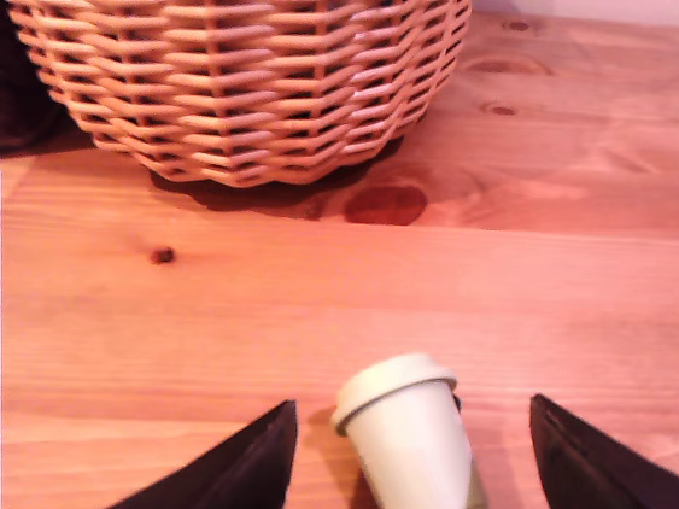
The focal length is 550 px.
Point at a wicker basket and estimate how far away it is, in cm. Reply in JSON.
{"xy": [239, 93], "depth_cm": 18.2}
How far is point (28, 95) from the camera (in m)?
0.239
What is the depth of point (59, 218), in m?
0.219
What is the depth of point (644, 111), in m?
0.301
